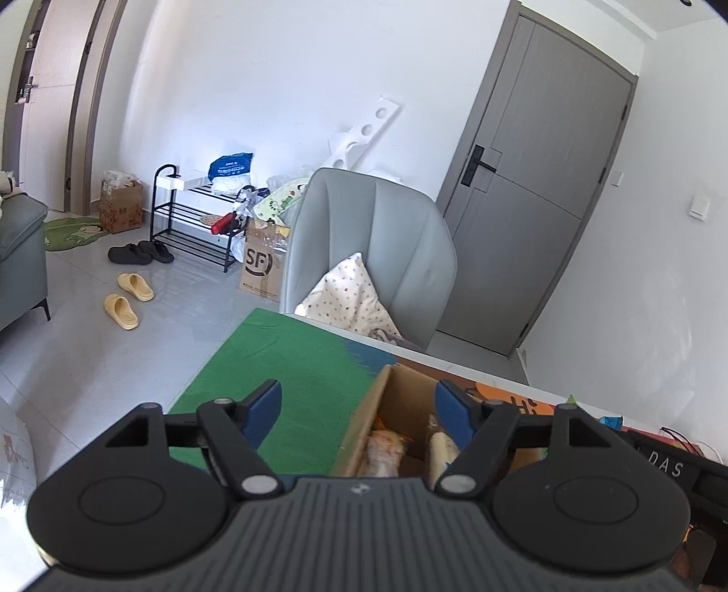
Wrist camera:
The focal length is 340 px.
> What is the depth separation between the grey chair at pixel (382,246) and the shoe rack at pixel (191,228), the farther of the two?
108cm.
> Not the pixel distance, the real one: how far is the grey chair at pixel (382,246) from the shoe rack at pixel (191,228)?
161cm.
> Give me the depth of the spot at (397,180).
167cm.
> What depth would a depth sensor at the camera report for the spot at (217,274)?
185cm.
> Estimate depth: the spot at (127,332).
124cm.
